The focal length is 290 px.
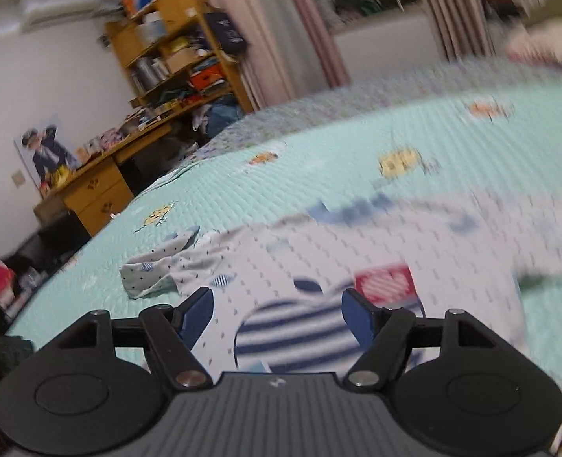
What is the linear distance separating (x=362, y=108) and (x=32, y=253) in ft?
5.954

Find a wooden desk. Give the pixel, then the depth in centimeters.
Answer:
(94, 191), 139.6 centimeters

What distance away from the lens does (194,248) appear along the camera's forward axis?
449 millimetres

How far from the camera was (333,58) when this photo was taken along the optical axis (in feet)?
6.688

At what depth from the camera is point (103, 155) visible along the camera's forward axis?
1.449 metres

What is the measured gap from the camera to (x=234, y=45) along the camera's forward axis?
6.547 feet

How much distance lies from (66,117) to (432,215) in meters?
2.393

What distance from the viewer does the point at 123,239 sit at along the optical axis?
687 mm

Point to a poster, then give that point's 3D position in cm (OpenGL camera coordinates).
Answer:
(46, 151), at (-163.6, 52.8, -151.1)

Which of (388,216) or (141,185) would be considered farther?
(141,185)

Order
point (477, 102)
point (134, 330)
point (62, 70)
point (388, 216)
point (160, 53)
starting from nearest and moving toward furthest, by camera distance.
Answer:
1. point (134, 330)
2. point (388, 216)
3. point (477, 102)
4. point (62, 70)
5. point (160, 53)

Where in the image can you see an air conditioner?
[58, 2]

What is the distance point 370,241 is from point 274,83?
2.240m

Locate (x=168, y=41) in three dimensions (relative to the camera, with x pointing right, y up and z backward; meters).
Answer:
(-0.970, 1.613, -2.029)

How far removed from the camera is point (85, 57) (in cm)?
178.7

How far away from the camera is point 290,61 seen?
6.850ft

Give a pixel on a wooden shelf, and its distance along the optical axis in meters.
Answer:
[172, 11], 1.778 meters

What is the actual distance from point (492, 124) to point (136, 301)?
2.347 feet

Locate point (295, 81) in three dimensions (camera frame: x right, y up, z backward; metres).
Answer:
(0.117, 1.185, -2.171)

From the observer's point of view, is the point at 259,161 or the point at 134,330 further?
the point at 259,161

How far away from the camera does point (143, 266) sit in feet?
1.391
